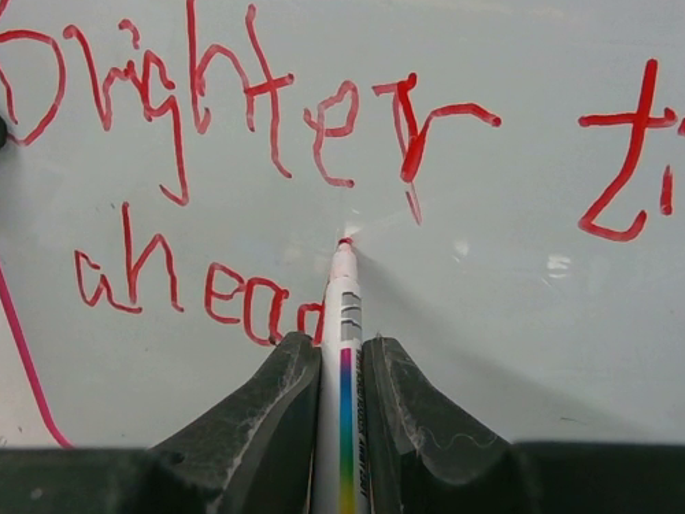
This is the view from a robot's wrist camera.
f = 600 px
Q: Find the depth of the spot at [659, 37]. In centimetres, please.
A: 14.2 centimetres
Q: Which of these two is further from the camera: the spot at [599, 40], the spot at [40, 389]?
A: the spot at [40, 389]
Q: what is distance of the spot at [422, 450] to the camera
In centimetres, please.
A: 7.5 centimetres
Q: quick q: the spot at [259, 224] under 30 centimetres from the cam?
A: yep
Q: Relative to the spot at [348, 161], how far back does the spot at [52, 358] sit? In centimetres, please.
A: 10.1 centimetres
